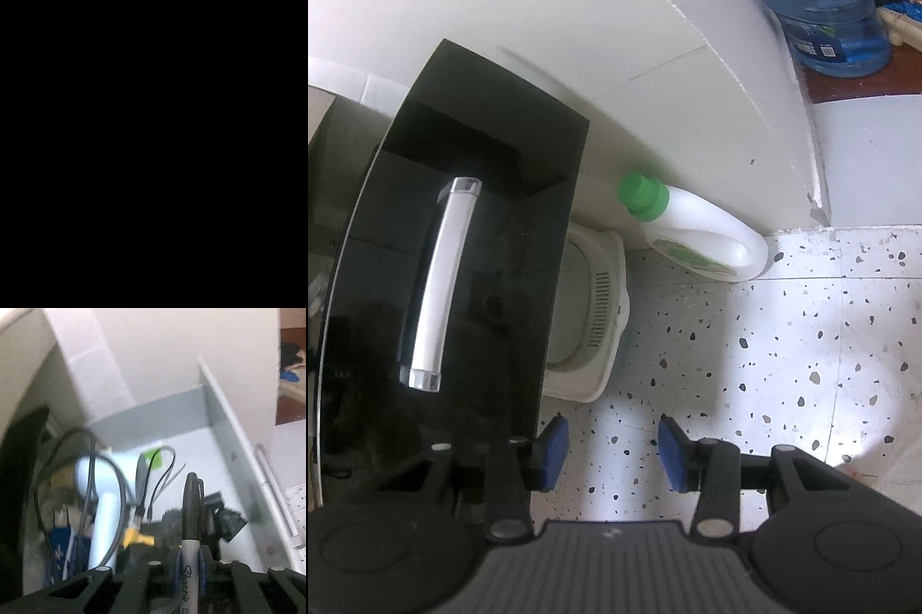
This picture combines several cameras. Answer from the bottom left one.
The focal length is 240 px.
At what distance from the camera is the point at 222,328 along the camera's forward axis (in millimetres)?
312

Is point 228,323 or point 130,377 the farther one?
point 130,377

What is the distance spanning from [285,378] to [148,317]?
92.8 centimetres

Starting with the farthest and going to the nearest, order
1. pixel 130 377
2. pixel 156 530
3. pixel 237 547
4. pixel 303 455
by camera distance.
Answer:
pixel 303 455 > pixel 130 377 > pixel 156 530 > pixel 237 547

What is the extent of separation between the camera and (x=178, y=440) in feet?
1.40

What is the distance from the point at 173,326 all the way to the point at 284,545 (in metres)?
0.32

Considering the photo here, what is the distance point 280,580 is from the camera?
68 millimetres

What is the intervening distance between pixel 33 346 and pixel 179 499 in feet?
1.00

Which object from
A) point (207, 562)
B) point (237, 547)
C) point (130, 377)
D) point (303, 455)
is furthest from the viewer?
point (303, 455)

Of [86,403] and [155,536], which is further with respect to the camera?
[86,403]

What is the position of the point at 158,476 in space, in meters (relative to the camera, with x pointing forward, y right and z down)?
(0.394, 0.009, 0.026)

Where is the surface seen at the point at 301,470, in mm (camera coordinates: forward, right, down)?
(725, 521, 19)

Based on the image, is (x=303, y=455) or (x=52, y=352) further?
(x=303, y=455)

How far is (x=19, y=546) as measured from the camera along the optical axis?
0.22 metres

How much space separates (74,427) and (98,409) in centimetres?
6.0

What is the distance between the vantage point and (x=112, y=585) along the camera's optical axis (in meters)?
0.08

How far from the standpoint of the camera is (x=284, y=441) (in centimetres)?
81.5

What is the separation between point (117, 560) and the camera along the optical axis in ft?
0.96

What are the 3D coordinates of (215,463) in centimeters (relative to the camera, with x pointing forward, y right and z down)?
(37.3, 10.0, 0.3)

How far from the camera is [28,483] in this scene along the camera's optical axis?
275mm

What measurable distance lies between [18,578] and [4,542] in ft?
0.17

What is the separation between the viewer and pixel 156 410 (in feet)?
1.29

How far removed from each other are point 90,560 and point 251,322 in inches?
16.42
